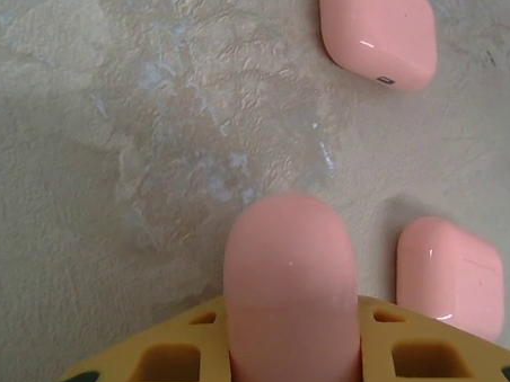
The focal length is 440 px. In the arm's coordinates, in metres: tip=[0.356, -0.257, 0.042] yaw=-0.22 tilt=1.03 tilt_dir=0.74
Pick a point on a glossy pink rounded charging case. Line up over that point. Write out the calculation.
Glossy pink rounded charging case: at (290, 267)
Where the gripper would land: (224, 316)
Offset right in the image ≈ -0.024 m, after correcting for the viewing angle (in raw pixels, the point is right of the landing spot)
Offset up in the image ≈ 0.008 m
Image right, in the arm's axes = (cos(yaw), sin(yaw)) = (cos(-0.22), sin(-0.22)) = (0.976, -0.218)
Image up, in the arm's axes = (-sin(yaw), cos(yaw)) = (0.218, 0.976)
Move = offset right × image right + offset up × image up = -0.024 × (0.976, -0.218) + 0.008 × (0.218, 0.976) = (-0.022, 0.013) m
New position = tip + move = (0.356, -0.257) + (-0.022, 0.013) = (0.334, -0.244) m
Distance to move = √((-0.022)² + 0.013²) = 0.026 m
Already lined up (within 0.02 m)? 0.026 ≥ 0.02, so no
